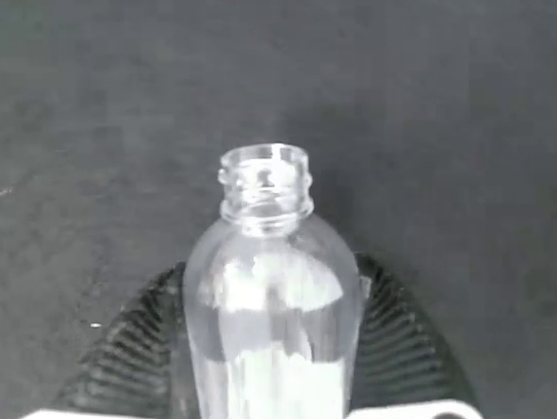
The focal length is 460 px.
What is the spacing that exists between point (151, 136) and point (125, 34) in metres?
0.024

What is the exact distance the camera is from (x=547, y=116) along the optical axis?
0.380 ft

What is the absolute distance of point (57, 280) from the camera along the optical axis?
0.445ft

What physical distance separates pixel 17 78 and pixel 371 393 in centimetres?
10.7

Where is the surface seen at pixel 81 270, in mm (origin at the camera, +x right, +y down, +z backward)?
(-56, 18, -134)

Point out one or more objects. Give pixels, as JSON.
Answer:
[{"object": "uncapped clear bottle", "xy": [268, 270]}]

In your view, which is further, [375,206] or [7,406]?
[7,406]

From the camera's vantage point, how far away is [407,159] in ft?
0.395

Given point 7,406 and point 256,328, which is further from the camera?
point 7,406

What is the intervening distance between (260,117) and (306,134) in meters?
0.012

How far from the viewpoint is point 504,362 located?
0.478 ft

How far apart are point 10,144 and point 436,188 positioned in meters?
0.111

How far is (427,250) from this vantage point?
0.131 meters

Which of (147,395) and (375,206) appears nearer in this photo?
(147,395)

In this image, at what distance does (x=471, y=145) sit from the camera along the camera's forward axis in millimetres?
119

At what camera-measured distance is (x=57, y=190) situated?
4.90 inches

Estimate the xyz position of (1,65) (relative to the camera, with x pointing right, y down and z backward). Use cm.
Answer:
(-6.6, -3.4, -11.2)

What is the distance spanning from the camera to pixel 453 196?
0.124 m
